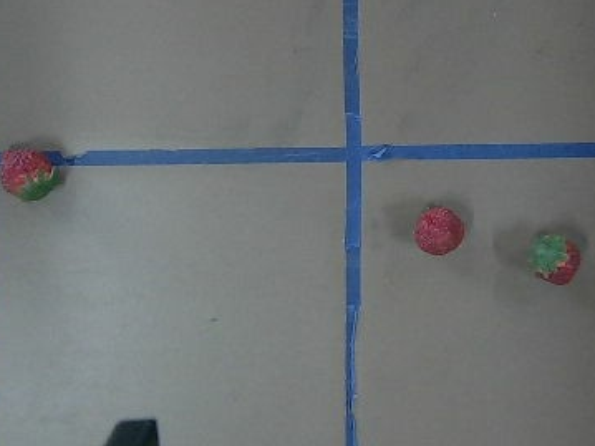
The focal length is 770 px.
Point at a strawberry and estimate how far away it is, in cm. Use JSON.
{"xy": [27, 171], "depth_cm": 47.1}
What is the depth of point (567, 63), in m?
0.505
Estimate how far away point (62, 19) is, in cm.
49.1
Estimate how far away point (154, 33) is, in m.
0.494
